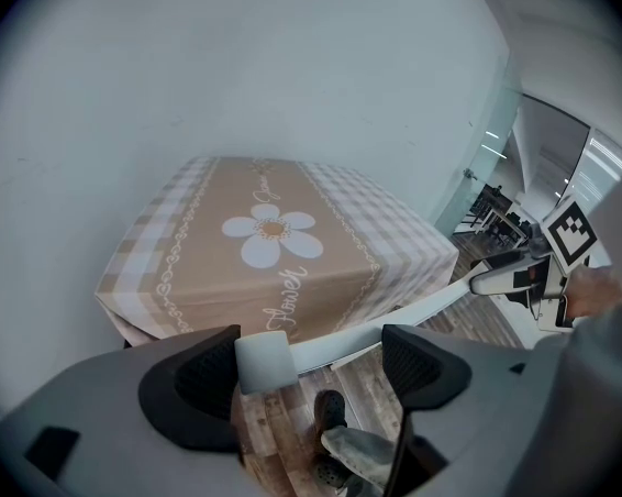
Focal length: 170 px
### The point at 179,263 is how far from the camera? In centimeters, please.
19.6cm

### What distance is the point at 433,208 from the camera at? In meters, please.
1.446m

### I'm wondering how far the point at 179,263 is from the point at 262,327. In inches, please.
6.7in

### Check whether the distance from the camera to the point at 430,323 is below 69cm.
no

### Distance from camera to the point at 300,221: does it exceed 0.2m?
yes

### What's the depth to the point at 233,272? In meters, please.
0.209m

